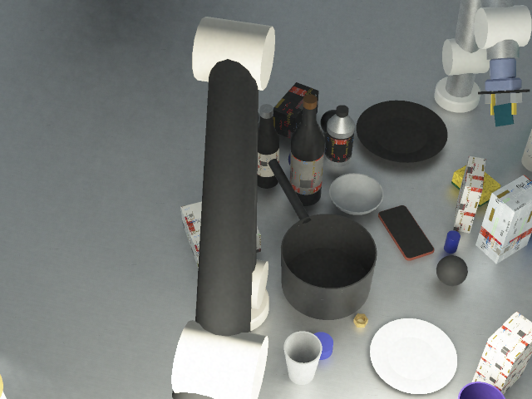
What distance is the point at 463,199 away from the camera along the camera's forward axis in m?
1.752

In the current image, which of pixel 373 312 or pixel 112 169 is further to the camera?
pixel 112 169

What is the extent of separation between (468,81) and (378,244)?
0.549m

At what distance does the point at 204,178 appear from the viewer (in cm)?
115.7

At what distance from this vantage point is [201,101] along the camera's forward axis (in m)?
2.134

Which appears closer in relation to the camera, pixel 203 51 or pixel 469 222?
pixel 203 51

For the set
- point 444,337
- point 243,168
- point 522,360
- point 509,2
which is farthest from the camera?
point 509,2

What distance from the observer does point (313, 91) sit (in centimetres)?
204.2

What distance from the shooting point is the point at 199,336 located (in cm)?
104.6

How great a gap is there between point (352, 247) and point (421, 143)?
1.363 ft

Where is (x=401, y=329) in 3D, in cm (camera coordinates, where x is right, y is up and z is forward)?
(28.1, -26.9, 163.9)

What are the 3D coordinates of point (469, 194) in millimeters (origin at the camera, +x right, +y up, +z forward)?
(445, 12, 1734)

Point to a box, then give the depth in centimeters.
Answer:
(291,109), 199.7 centimeters

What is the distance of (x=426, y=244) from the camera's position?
1.792 meters

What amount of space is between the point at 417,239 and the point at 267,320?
0.403m

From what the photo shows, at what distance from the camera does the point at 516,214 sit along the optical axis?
5.400ft

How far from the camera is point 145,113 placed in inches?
82.79

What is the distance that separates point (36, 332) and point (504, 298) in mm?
993
